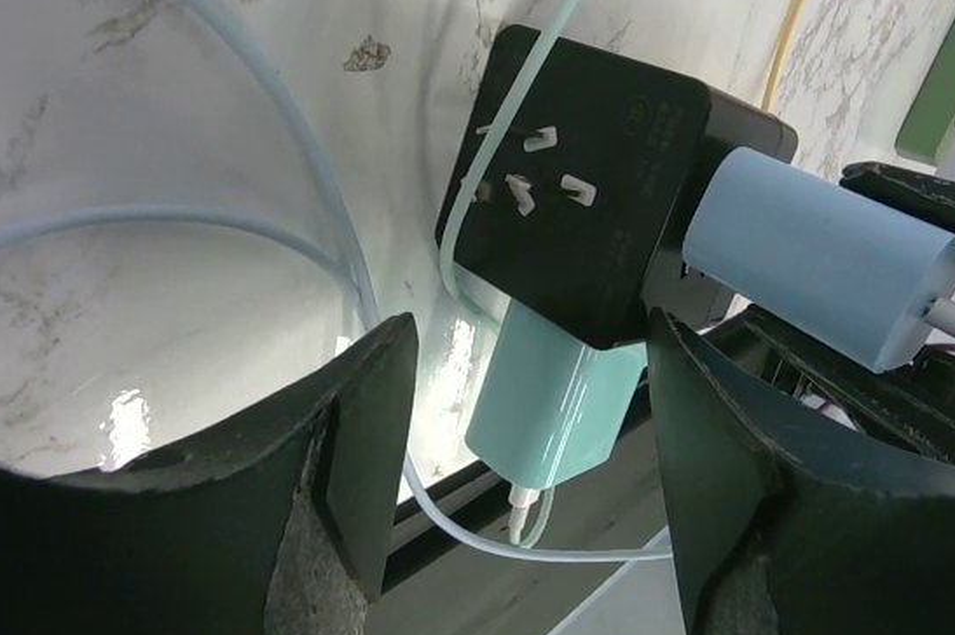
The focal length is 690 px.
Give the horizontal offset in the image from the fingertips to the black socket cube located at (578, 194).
right by 11 millimeters
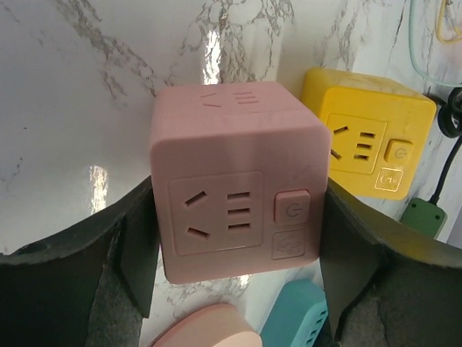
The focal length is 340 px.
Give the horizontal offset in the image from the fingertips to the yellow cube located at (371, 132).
right by 67 millimeters
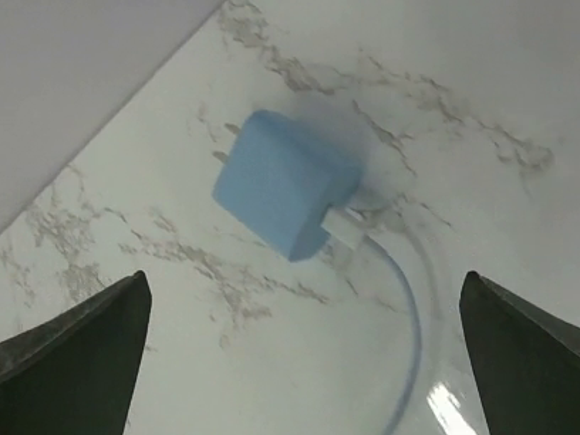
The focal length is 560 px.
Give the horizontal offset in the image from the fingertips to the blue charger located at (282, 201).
left by 8 millimeters
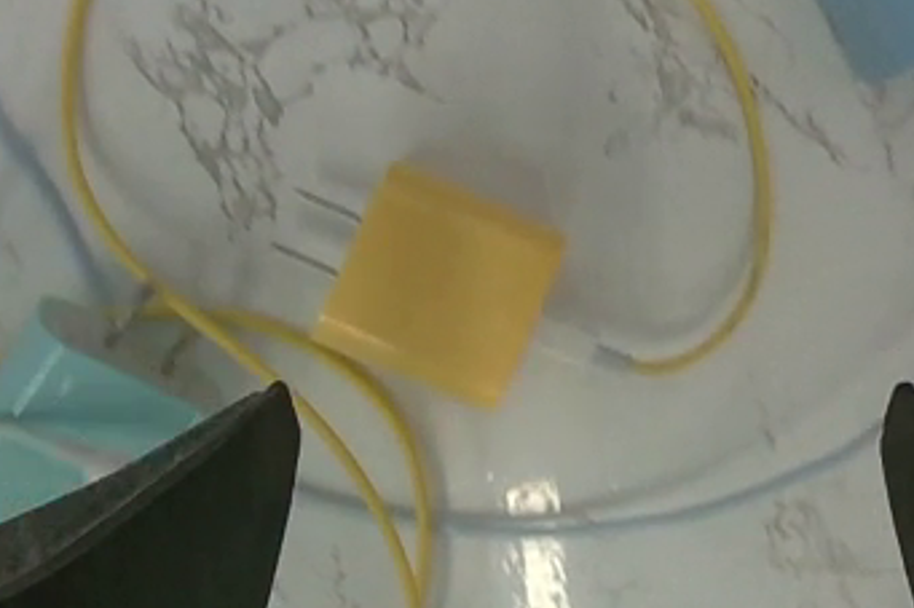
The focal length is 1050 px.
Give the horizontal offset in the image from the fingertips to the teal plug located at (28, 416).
left by 109 millimeters
